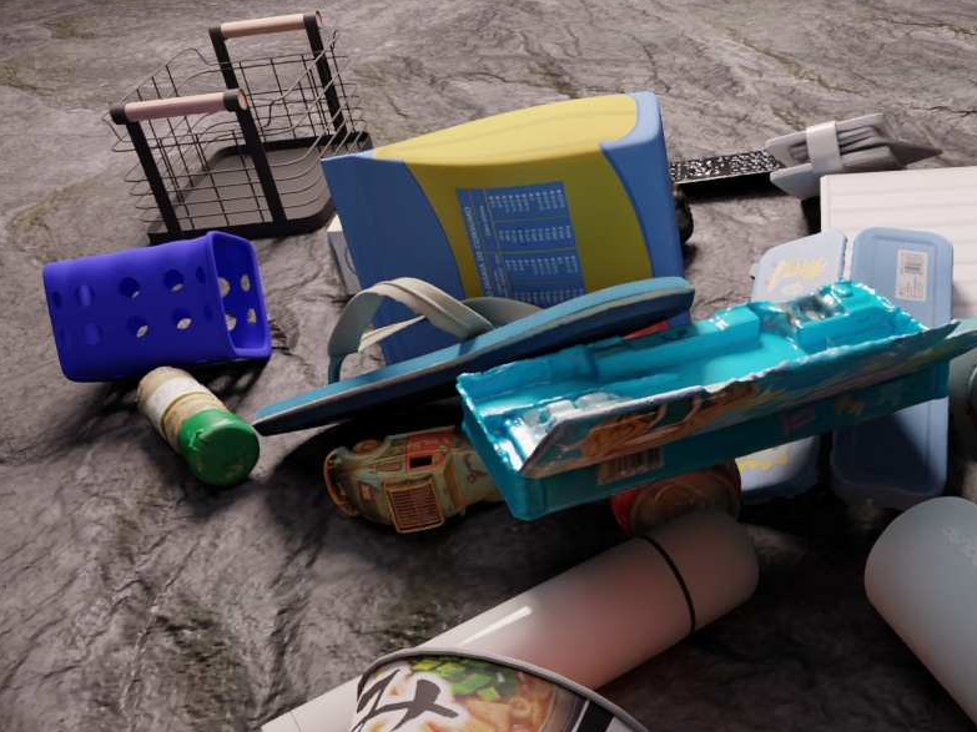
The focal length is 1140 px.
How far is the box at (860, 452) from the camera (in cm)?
65.0
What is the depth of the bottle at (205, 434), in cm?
70.7
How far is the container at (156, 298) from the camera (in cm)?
77.4
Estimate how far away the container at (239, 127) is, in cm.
103.7
